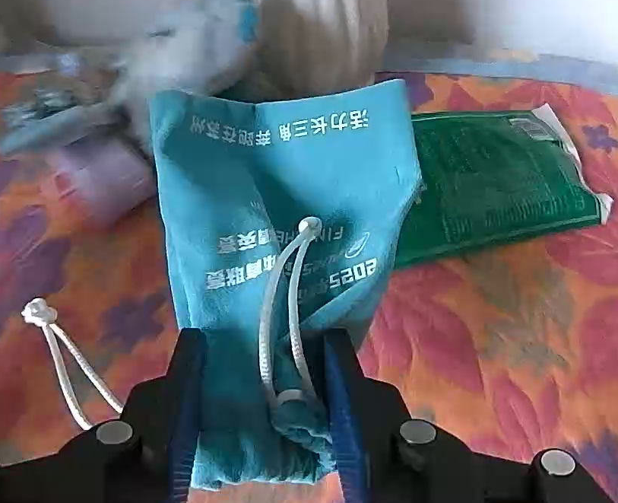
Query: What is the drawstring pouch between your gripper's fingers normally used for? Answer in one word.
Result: Storage
Query: Range to the point at column 428, row 46? Roughly is fine. Use a full sentence.
Result: The range from the camera to the point at column 428, row 46 is 35 cm.
Query: Depth of the green packet at column 489, row 179 from the viewer? Roughly is fine. Use a full sentence.
Result: The estimated depth of the green packet at column 489, row 179 from the camera is 22 cm.
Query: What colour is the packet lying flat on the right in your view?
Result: Dark green
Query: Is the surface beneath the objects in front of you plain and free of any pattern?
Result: No, it's floral
Query: Give the depth of the point at column 61, row 205 relative to the camera. Roughly is fine. Use a full sentence.
Result: The photo places the point at column 61, row 205 at a depth of 25 cm.
